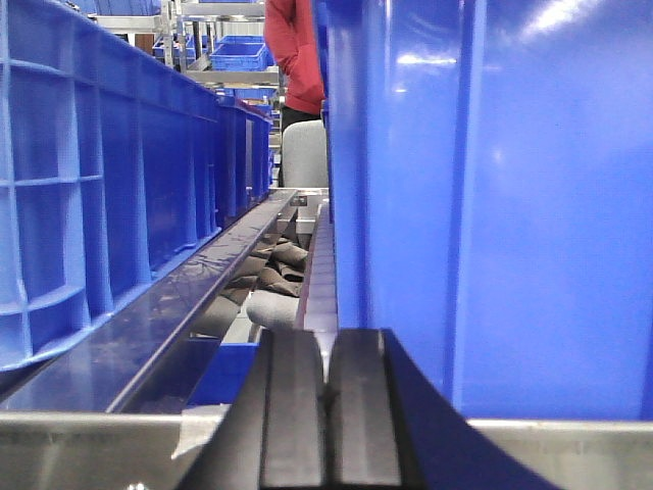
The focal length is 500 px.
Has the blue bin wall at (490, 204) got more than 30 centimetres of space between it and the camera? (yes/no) no
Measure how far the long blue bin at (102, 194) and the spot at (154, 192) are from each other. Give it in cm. 10.3 centimetres
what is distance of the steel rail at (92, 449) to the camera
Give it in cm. 19.3 centimetres
